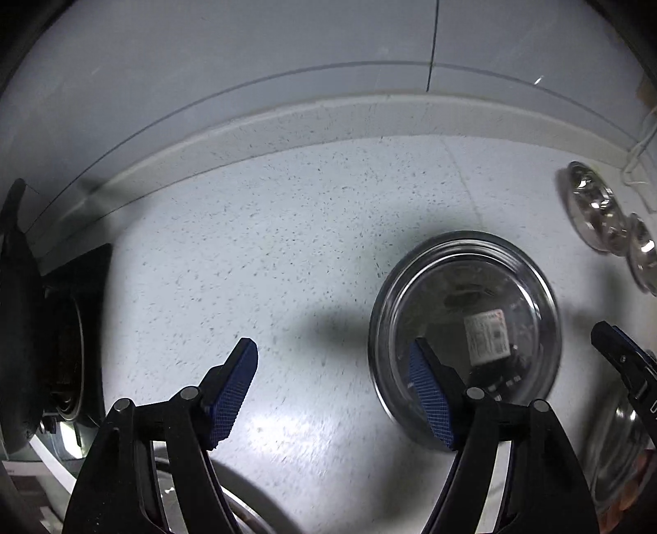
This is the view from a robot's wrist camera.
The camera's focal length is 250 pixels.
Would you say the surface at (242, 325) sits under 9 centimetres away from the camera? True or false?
false

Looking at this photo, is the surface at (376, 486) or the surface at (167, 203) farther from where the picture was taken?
the surface at (167, 203)

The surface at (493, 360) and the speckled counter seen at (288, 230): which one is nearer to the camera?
the surface at (493, 360)

